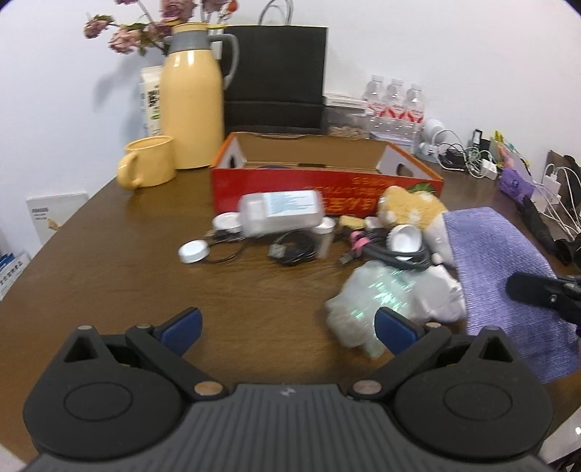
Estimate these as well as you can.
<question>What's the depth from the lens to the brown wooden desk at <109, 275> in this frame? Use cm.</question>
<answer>I'd estimate 25.0 centimeters.</answer>
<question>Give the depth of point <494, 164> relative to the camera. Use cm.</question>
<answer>I'd say 67.9 centimeters.</answer>
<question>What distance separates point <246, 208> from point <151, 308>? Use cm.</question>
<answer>About 13.5 centimeters apart.</answer>
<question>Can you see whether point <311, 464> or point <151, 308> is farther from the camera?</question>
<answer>Looks like point <151, 308>.</answer>
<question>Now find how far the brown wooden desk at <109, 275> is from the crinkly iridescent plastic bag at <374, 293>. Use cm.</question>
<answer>Around 26.7 centimeters.</answer>
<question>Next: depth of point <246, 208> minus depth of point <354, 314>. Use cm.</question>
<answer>Point <246, 208> sits 8.8 centimeters further back.</answer>
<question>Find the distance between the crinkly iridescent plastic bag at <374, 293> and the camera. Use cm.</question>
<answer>18.7 centimeters.</answer>
